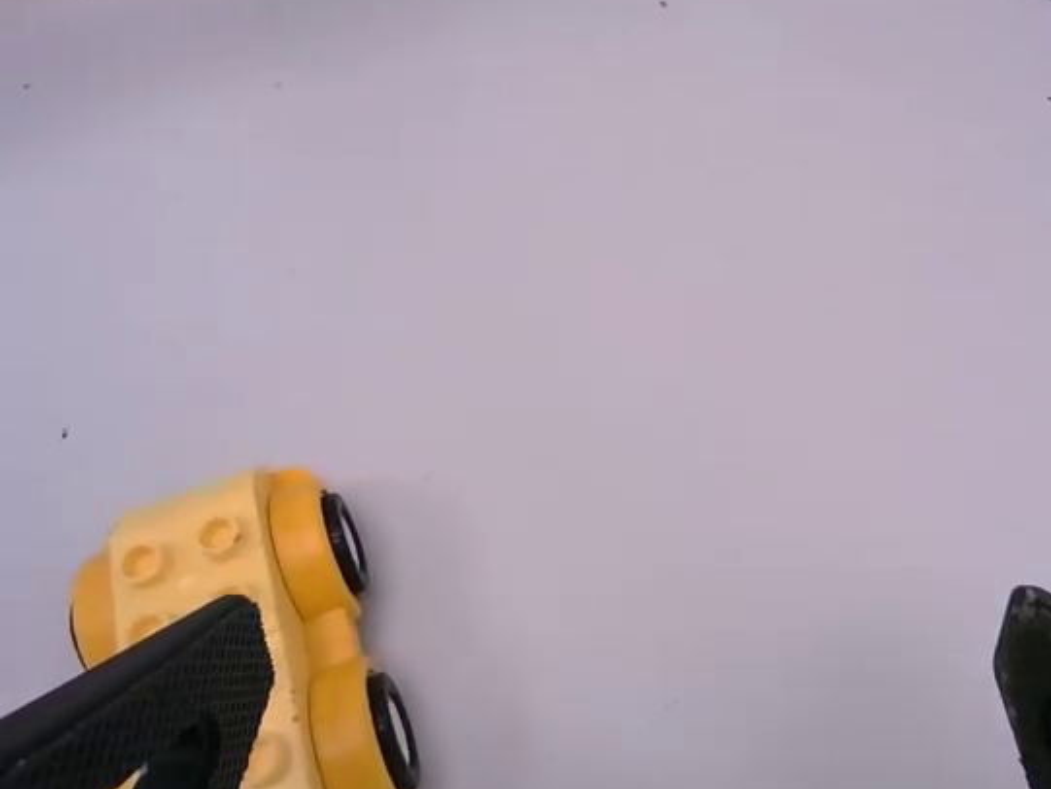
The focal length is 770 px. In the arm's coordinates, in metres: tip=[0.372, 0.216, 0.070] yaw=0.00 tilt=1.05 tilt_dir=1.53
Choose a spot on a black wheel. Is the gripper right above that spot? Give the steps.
Black wheel: at (342, 535)
Where the gripper would land: (607, 750)
Gap right in the image ≈ -0.064 m
Gap up in the image ≈ 0.043 m
Image right, in the arm's axes = (cos(yaw), sin(yaw)) = (cos(0.00), sin(0.00)) = (1.000, 0.000)
Image up, in the arm's axes = (-sin(yaw), cos(yaw)) = (0.000, 1.000)
Move = gap right * image right + gap up * image up = -0.064 * (1.000, 0.000) + 0.043 * (0.000, 1.000) = (-0.064, 0.043) m
Target = tip + move = (0.372, 0.216) + (-0.064, 0.043) = (0.308, 0.259) m
Distance to move = sqrt((-0.064)^2 + 0.043^2) = 0.077 m
Lined up (within 0.02 m)? 0.077 >= 0.02, so no
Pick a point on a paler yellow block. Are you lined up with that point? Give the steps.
Paler yellow block: at (269, 539)
Where the gripper would land: (607, 750)
Gap right in the image ≈ -0.077 m
Gap up in the image ≈ 0.038 m
Image right, in the arm's axes = (cos(yaw), sin(yaw)) = (cos(0.00), sin(0.00)) = (1.000, 0.000)
Image up, in the arm's axes = (-sin(yaw), cos(yaw)) = (0.000, 1.000)
Move = gap right * image right + gap up * image up = -0.077 * (1.000, 0.000) + 0.038 * (0.000, 1.000) = (-0.077, 0.038) m
Target = tip + move = (0.372, 0.216) + (-0.077, 0.038) = (0.295, 0.254) m
Distance to move = sqrt((-0.077)^2 + 0.038^2) = 0.086 m
Lined up (within 0.02 m)? 0.086 >= 0.02, so no
